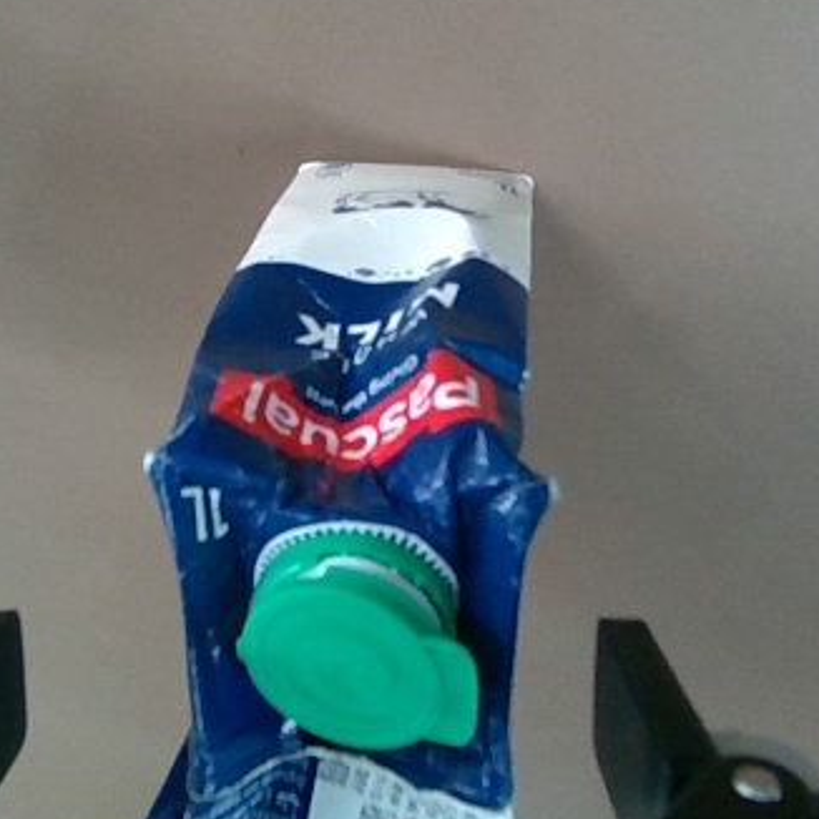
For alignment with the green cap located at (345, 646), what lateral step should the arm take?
right by 0.005 m

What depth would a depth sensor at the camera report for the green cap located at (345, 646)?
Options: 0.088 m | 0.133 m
0.133 m

